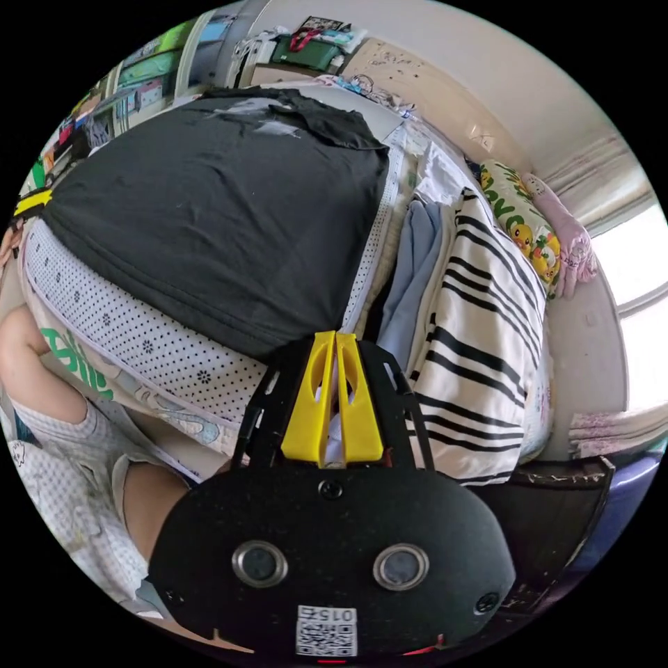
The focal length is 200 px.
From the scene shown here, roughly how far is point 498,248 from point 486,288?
87 mm

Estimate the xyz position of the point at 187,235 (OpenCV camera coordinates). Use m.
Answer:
(-0.157, -0.112, 0.157)

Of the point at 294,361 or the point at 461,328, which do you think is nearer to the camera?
the point at 294,361

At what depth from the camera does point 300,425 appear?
6.9cm

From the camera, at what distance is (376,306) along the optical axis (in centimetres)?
23.8

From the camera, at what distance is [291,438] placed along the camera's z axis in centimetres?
6.4

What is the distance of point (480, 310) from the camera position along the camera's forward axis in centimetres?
20.1

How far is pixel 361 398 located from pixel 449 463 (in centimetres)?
22.4

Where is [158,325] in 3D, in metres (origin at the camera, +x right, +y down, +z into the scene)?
(-0.163, -0.014, 0.138)

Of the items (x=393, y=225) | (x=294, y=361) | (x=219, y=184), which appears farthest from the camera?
(x=393, y=225)

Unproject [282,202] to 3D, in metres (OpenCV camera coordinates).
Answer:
(-0.067, -0.175, 0.209)

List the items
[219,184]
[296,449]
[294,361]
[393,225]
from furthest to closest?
1. [393,225]
2. [219,184]
3. [294,361]
4. [296,449]

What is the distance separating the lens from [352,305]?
22.6 cm

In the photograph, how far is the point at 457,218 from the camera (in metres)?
0.221

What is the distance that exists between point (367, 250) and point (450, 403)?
0.720ft

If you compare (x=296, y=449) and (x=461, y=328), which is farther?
(x=461, y=328)

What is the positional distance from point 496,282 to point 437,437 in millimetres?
222

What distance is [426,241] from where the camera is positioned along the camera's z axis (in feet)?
0.832

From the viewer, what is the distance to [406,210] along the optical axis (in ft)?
1.063

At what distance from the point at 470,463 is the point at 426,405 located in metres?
0.134

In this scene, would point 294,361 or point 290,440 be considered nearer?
point 290,440

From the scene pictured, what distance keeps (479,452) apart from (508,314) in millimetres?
196

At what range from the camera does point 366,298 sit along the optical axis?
0.236m
